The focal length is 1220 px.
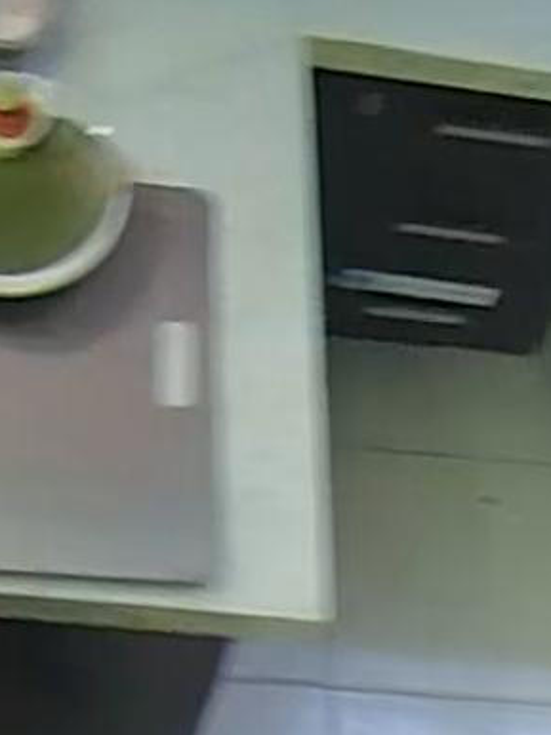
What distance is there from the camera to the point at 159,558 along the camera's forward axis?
83.7 centimetres

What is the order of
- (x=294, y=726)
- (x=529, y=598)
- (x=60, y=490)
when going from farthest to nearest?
(x=529, y=598) → (x=294, y=726) → (x=60, y=490)

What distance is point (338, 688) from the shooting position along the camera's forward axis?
162.1cm

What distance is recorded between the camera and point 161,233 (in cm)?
108.6

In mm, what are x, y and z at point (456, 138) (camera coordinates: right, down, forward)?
(203, -258, 1414)

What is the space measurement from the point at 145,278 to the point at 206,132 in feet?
0.480

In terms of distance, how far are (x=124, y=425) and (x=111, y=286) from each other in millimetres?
167

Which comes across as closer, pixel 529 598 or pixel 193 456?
pixel 193 456

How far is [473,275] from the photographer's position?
1.630m

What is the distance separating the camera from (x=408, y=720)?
5.322 ft

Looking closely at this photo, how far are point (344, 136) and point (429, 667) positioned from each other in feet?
2.414

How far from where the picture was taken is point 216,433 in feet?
3.009

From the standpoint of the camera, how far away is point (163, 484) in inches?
34.83

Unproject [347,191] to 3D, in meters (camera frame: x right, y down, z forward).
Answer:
(0.085, -0.210, 1.488)

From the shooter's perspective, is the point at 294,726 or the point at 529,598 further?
the point at 529,598

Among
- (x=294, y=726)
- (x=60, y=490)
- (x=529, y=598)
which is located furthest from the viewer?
(x=529, y=598)

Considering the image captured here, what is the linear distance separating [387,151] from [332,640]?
656 mm

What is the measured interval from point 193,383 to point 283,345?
10.3cm

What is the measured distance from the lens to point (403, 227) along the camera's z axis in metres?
1.552

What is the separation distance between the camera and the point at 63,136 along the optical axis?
1073mm

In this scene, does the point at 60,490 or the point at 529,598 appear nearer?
the point at 60,490

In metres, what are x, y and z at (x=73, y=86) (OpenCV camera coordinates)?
(-0.184, -0.255, 1.111)

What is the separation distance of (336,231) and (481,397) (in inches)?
18.55
